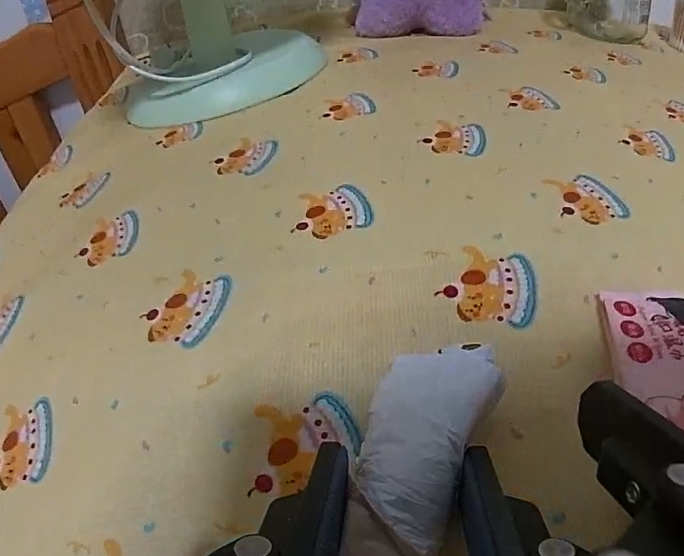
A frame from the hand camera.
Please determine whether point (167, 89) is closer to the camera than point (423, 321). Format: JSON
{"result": false}
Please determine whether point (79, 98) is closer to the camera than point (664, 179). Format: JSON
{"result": false}
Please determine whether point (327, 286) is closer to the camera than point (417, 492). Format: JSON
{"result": false}
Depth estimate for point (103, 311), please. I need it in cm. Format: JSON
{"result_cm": 19}
